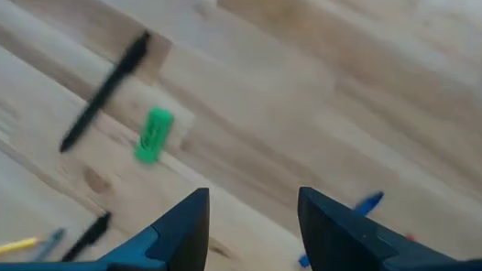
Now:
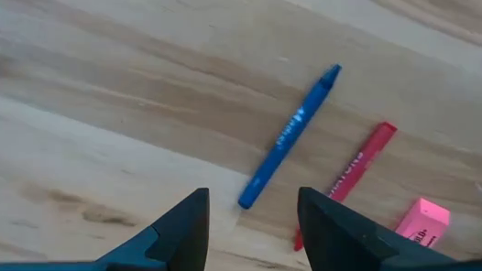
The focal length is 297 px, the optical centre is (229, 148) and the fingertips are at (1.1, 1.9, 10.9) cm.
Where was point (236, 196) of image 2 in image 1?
[299, 257]
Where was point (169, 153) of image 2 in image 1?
[264, 218]
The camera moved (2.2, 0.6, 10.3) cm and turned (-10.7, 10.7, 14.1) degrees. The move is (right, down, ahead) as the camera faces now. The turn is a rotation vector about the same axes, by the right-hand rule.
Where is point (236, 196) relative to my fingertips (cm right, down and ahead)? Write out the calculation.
In image 1: (299, 257)
Lens distortion: small
Without the rotation = (299, 257) rotated by (10.7, -10.7, -14.1) degrees = (257, 183)
Shift in x = 257 - 236 = 21 px
Pixels from centre = 257 - 229 = 28 px
Depth = (focal length * move right - pixels from centre * move ahead) / shift = (297 * 2.2 - 28 * 10.3) / 21 = (653.4 - 288.4) / 21 = 365 / 21 = 17.4 cm
Right of the camera = (x - centre x) * depth / focal length = (236 - 229) * 17.4 / 297 = 0.4 cm
Down from the camera = (y - centre y) * depth / focal length = (196 - 148) * 17.4 / 297 = 2.8 cm
From the fingertips = (right, down, depth) - fingertips = (0.4, 2.8, 17.4) - (1.1, 1.9, 10.9) = (-0.7, 0.9, 6.5) cm
If I closed now, would that point be between the fingertips? no
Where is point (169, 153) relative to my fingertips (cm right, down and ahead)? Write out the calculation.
In image 1: (264, 218)
Lens distortion: small
Without the rotation = (264, 218) rotated by (10.7, -10.7, -14.1) degrees = (217, 158)
Shift in x = 217 - 169 = 48 px
Pixels from centre = 217 - 229 = -12 px
Depth = (focal length * move right - pixels from centre * move ahead) / shift = (297 * 2.2 - (-12) * 10.3) / 48 = (653.4 - (-123.6)) / 48 = 777 / 48 = 16.2 cm
Right of the camera = (x - centre x) * depth / focal length = (169 - 229) * 16.2 / 297 = -3.3 cm
Down from the camera = (y - centre y) * depth / focal length = (153 - 148) * 16.2 / 297 = 0.3 cm
From the fingertips = (right, down, depth) - fingertips = (-3.3, 0.3, 16.2) - (1.1, 1.9, 10.9) = (-4.4, -1.6, 5.3) cm
If I closed now, would that point be between the fingertips? no
